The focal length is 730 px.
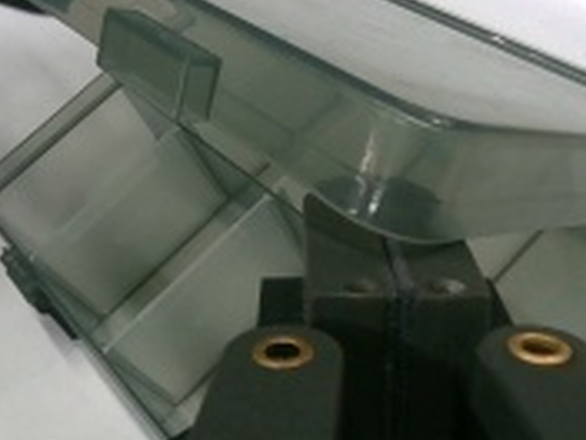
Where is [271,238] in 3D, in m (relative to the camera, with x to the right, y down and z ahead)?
(-0.006, 0.006, 0.212)

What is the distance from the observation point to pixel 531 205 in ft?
0.319

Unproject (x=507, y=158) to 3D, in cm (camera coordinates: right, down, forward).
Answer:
(2.7, -0.8, 9.0)

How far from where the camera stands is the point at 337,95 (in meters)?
0.088

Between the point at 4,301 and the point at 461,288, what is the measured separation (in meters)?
0.232

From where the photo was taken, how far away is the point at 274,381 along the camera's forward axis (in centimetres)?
7.1

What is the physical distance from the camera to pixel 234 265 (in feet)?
0.680

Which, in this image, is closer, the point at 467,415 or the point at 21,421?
the point at 467,415

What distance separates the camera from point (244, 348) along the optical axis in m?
0.077

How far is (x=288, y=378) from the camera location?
7.1 cm

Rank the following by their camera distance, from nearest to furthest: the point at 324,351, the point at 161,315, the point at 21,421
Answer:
1. the point at 324,351
2. the point at 161,315
3. the point at 21,421

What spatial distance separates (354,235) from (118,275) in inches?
6.50

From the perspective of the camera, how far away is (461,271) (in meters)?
0.086

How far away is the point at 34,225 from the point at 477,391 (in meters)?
0.217

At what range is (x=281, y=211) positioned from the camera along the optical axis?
207mm

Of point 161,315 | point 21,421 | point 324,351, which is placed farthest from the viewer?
point 21,421

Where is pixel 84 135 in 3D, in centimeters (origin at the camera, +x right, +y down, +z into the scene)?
(-7.5, -3.0, 26.6)

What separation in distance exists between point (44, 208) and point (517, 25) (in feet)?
0.601

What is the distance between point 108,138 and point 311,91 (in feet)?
0.628

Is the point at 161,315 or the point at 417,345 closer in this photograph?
the point at 417,345

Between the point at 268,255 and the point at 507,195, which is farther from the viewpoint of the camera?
the point at 268,255

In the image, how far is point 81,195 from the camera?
264 millimetres
